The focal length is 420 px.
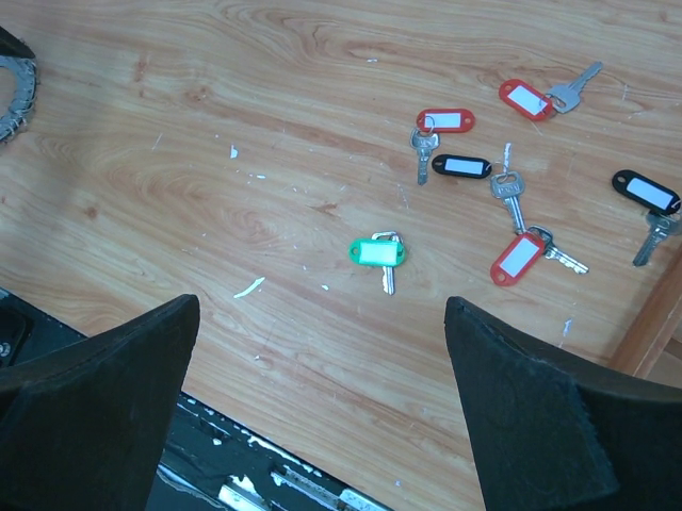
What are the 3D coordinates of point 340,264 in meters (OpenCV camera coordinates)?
(0.002, 0.010, 0.361)

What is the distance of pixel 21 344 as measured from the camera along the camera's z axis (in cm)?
42.7

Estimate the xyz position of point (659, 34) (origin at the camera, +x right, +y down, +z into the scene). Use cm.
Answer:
(25.8, -17.5, 33.0)

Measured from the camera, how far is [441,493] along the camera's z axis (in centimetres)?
30.9

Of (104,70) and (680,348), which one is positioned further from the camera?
(104,70)

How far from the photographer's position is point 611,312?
0.303 m

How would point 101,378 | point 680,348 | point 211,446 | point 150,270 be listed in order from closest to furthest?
point 101,378
point 680,348
point 211,446
point 150,270

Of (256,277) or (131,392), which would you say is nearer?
(131,392)

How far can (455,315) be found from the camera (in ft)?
0.459

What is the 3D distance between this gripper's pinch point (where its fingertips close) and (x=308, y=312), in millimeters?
215

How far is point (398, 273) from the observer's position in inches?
13.67

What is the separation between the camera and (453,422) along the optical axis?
316 mm

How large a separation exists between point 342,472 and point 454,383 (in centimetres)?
11.4

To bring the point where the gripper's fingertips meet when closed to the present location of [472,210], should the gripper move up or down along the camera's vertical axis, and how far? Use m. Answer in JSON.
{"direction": "up", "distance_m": 0.055}

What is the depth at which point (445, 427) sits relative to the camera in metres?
0.316

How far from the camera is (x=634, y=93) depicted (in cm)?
32.7

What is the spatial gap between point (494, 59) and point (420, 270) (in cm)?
19.8

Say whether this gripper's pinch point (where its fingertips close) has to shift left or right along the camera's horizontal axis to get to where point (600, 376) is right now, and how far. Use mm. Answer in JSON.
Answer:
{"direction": "right", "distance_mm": 57}

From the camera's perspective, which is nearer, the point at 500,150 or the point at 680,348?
the point at 680,348

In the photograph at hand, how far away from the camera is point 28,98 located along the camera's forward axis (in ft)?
1.626

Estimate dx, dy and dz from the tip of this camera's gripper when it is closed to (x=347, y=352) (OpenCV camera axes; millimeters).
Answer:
(15, 64, 196)

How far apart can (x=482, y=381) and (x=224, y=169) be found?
35.2 cm

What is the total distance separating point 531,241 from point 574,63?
158 millimetres

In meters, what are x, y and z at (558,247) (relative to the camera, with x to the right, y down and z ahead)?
(0.171, -0.004, 0.320)

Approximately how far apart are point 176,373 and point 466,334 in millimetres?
92

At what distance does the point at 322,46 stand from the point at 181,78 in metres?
0.159

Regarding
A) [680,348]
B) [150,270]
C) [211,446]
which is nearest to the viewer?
[680,348]
